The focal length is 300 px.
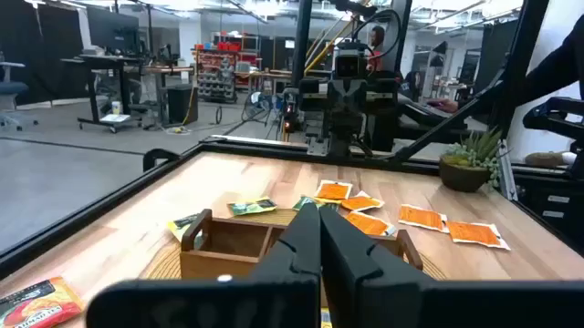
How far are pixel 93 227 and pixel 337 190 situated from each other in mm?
456

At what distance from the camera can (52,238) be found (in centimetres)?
41.5

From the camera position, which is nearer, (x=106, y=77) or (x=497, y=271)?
(x=497, y=271)

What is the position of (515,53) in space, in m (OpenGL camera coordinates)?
(0.473, 0.244, -0.626)

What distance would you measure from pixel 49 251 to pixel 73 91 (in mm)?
4823

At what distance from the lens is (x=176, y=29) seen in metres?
4.303

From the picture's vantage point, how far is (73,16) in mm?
3887

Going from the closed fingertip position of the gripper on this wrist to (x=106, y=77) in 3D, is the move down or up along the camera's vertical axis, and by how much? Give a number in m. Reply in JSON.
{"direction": "up", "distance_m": 1.204}

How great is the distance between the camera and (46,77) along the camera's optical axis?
3827mm

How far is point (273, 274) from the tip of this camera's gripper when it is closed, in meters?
0.053

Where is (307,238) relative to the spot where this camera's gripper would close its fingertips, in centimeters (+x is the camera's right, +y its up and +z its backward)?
(-0.7, 0.1, 3.3)

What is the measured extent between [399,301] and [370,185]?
66.9 cm

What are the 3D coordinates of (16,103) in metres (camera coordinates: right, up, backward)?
(-3.475, 0.799, -3.661)

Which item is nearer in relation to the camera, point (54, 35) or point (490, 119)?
point (490, 119)

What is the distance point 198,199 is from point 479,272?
0.491m

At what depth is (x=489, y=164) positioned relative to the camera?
0.708 metres

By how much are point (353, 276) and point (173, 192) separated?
1.931 ft

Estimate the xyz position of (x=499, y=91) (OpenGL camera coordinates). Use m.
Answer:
(0.469, 0.173, -0.669)

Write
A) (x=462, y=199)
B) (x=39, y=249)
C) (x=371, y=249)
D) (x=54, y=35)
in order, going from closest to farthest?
1. (x=371, y=249)
2. (x=39, y=249)
3. (x=462, y=199)
4. (x=54, y=35)

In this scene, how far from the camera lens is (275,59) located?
13.657 feet

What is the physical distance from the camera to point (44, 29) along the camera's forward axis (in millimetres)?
3673

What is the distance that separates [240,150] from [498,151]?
66.1 centimetres

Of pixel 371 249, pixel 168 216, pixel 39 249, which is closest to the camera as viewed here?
pixel 371 249

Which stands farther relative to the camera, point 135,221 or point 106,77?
point 106,77

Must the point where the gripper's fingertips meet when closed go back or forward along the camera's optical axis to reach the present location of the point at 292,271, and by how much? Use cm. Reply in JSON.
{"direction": "back", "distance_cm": 4.9}

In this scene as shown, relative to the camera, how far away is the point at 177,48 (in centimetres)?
442.9

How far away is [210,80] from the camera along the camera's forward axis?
4247 mm
